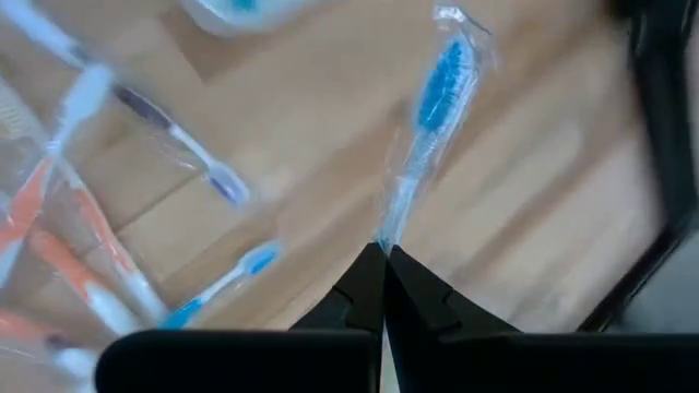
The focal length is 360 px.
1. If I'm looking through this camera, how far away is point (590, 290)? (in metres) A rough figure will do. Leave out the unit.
0.47
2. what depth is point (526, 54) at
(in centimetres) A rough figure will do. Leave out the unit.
34
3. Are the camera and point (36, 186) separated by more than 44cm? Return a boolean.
false
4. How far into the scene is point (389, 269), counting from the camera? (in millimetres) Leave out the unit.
88
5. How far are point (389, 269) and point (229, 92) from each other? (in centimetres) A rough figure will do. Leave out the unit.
19
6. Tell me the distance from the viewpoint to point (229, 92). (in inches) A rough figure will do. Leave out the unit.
9
